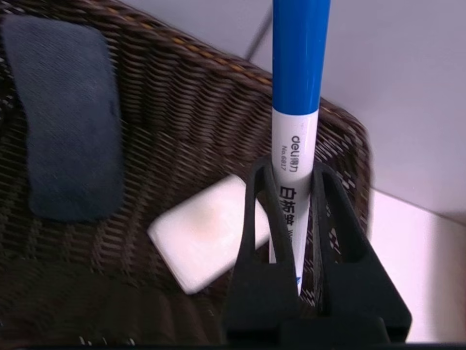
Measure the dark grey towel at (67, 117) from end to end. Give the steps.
Real size: about 13.8 cm
Opposite edges: (52, 20), (84, 220)
Size in the image = sqrt((84 - 52)^2 + (220 - 20)^2) = 203 px
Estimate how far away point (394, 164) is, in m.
0.317
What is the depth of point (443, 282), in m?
0.383
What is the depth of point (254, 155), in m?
0.307
